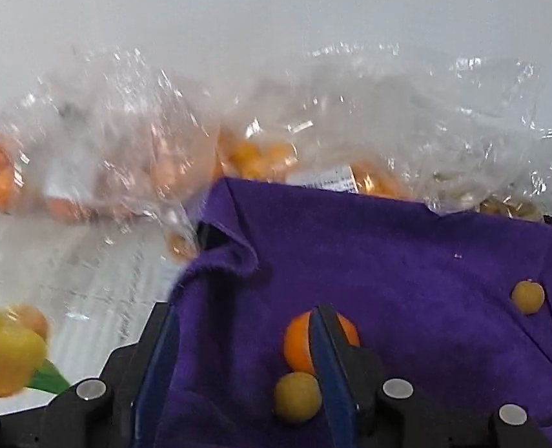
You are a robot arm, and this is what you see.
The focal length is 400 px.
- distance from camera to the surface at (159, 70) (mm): 292
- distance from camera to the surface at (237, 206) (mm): 285
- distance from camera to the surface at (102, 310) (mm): 215
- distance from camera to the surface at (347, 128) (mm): 334
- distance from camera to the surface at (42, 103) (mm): 255
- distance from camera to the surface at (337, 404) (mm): 84
